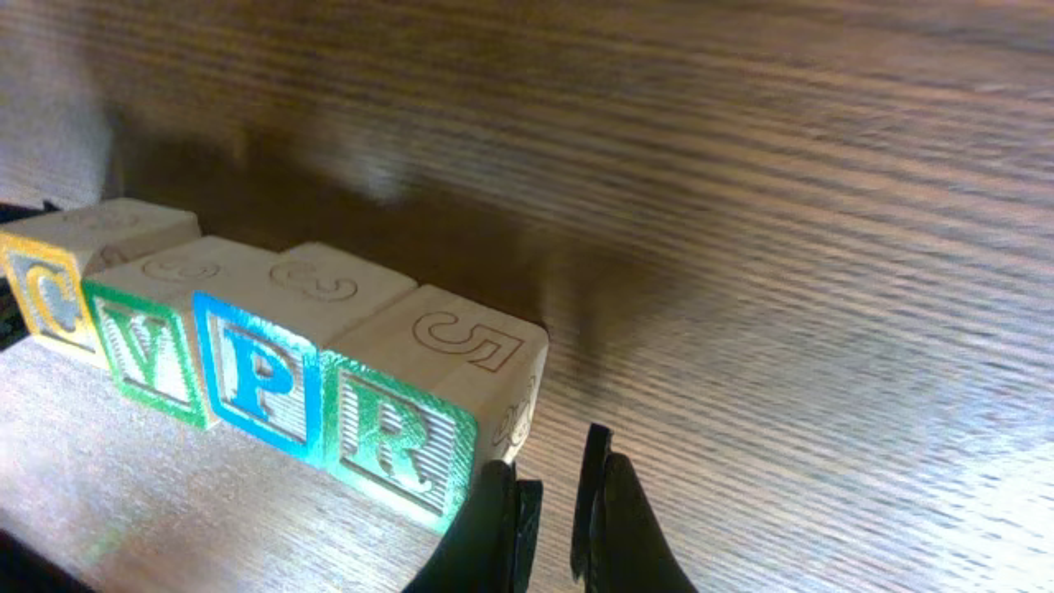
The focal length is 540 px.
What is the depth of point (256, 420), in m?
0.107
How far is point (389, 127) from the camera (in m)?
0.104
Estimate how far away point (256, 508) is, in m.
0.182
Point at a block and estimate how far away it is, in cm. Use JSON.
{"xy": [60, 246], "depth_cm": 11.4}
